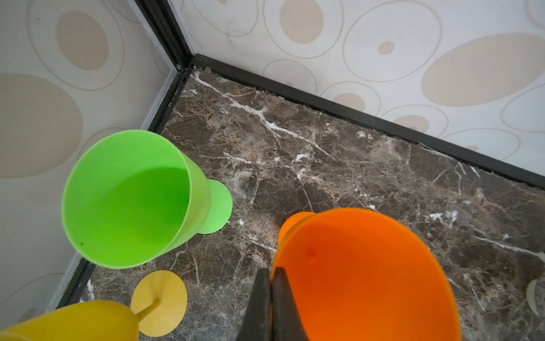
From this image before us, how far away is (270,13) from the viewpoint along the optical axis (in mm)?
250

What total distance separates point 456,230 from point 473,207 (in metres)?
0.05

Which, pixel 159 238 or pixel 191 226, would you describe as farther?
pixel 159 238

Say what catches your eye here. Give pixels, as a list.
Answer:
- orange wine glass (362,274)

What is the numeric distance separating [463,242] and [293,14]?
382 mm

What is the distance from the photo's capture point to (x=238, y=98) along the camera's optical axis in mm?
323

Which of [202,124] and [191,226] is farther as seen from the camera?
[202,124]

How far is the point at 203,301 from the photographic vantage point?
25.7cm

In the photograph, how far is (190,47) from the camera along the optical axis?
0.35m

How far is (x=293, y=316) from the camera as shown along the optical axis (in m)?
0.07

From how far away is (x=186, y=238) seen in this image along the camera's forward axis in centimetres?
14.0

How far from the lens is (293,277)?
0.11 metres

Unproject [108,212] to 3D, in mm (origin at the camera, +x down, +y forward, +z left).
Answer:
(30, 144, 122)

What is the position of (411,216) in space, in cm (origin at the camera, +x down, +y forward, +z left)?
(6.6, 28.6, -21.3)

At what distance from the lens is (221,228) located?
27.8cm

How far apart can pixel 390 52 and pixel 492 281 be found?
0.33 m

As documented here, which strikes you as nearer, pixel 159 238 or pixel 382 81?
pixel 159 238

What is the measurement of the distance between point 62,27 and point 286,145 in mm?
291
